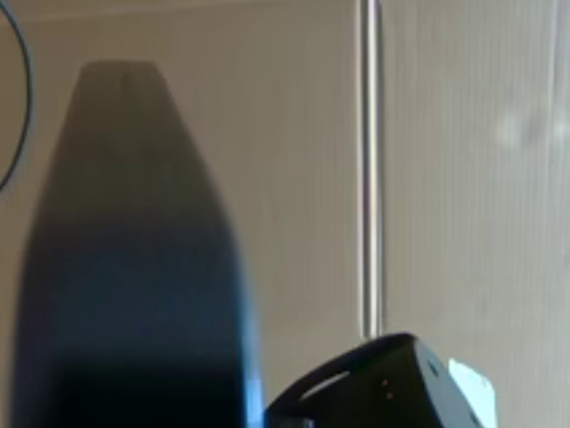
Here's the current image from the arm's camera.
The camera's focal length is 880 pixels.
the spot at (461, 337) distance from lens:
105.0 centimetres
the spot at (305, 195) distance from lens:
97.8 centimetres
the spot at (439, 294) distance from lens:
103.3 centimetres
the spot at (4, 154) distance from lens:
90.3 centimetres
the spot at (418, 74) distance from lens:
97.3 centimetres
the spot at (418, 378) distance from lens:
23.5 centimetres
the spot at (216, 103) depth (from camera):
93.9 centimetres
